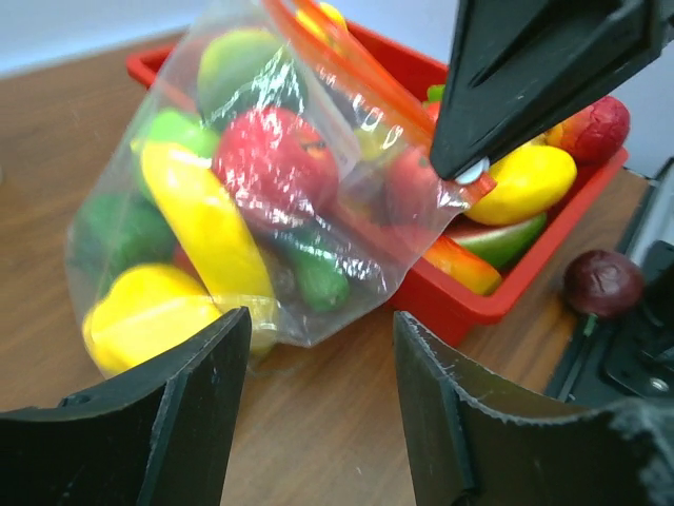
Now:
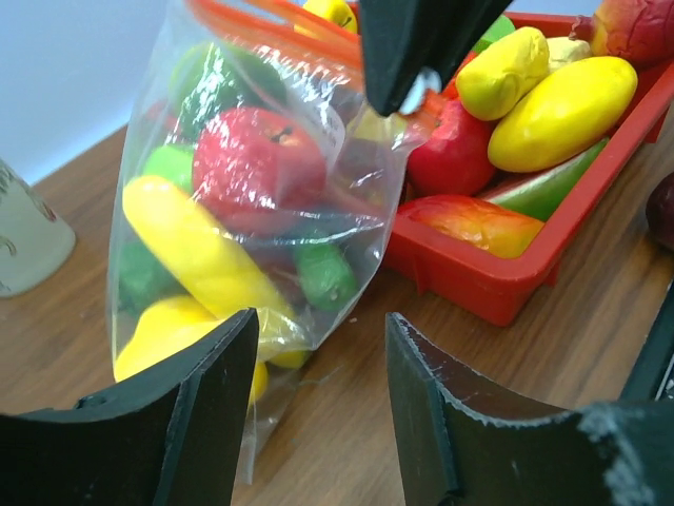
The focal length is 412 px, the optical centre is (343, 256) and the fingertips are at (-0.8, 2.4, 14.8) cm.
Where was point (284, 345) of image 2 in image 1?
[276, 334]
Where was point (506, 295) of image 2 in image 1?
[468, 324]
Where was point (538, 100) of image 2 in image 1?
[509, 170]
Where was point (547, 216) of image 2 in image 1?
[499, 264]
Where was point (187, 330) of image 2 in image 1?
[180, 302]
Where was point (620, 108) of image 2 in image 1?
[563, 193]
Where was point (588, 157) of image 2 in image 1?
[533, 225]
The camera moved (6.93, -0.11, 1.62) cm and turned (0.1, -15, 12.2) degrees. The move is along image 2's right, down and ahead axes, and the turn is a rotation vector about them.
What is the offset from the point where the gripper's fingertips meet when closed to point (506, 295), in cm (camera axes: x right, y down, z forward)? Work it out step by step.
Match in image 1: (468, 324)
Lens distortion: small
With the camera's turn undone = (468, 324) rotated by (-0.1, 15, -12.2) degrees = (612, 290)
Parallax in x = 612 − 506 = 106 px
Pixels from centre = 612 − 343 = 269 px
Depth = (focal length × move right − pixels from centre × move ahead) / parallax = (412 × 6.93 − 269 × 1.62) / 106 = (2855.16 − 435.78) / 106 = 2419.38 / 106 = 22.8 cm
Right of the camera = (x − centre x) × depth / focal length = (506 − 343) × 22.8 / 412 = 9.0 cm
Down from the camera = (y − centre y) × depth / focal length = (295 − 256) × 22.8 / 412 = 2.2 cm
From the fingertips = (right, down, depth) − fingertips = (9.0, 2.2, 22.8) − (-0.8, 2.4, 14.8) = (9.8, -0.2, 8.0) cm
Would closing now pinch that exact spot? no
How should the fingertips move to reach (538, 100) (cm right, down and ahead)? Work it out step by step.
Match in image 1: (509, 170)
Lens distortion: small
With the camera's turn undone = (509, 170) rotated by (-0.1, 15, -12.2) degrees = (625, 107)
Parallax in x = 625 − 538 = 87 px
Pixels from centre = 625 − 343 = 282 px
Depth = (focal length × move right − pixels from centre × move ahead) / parallax = (412 × 6.93 − 282 × 1.62) / 87 = (2855.16 − 456.84) / 87 = 2398.32 / 87 = 27.6 cm
Right of the camera = (x − centre x) × depth / focal length = (538 − 343) × 27.6 / 412 = 13.1 cm
Down from the camera = (y − centre y) × depth / focal length = (100 − 256) × 27.6 / 412 = -10.5 cm
From the fingertips = (right, down, depth) − fingertips = (13.1, -10.5, 27.6) − (-0.8, 2.4, 14.8) = (13.9, -12.9, 12.8) cm
Would closing now pinch that exact spot? no
